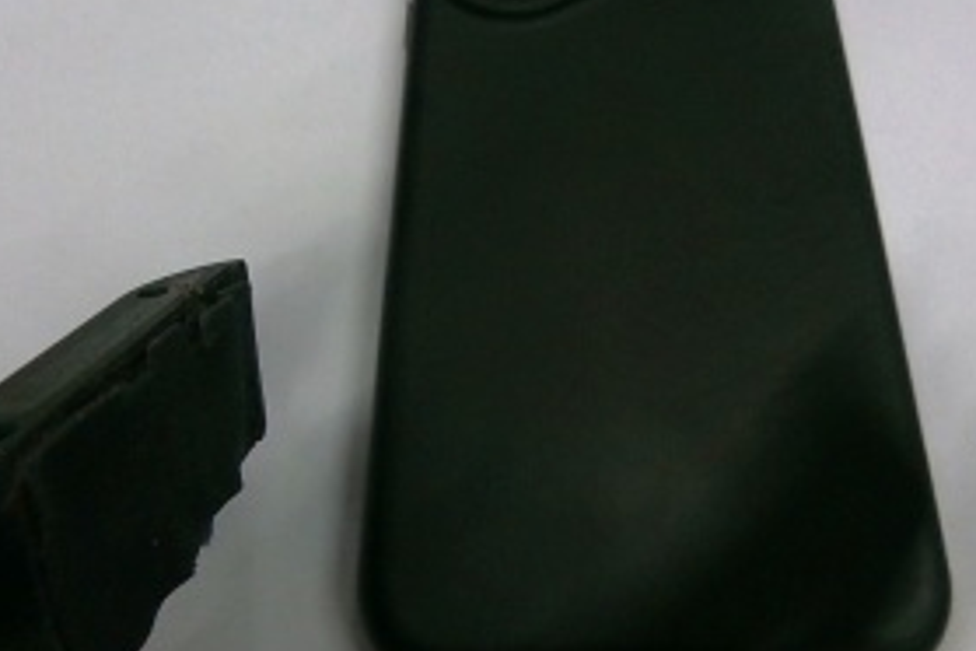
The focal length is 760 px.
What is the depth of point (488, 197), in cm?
11.4
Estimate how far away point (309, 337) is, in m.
0.114
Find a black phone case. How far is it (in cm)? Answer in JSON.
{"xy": [652, 512], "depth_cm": 9.8}
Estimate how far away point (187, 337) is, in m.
0.075
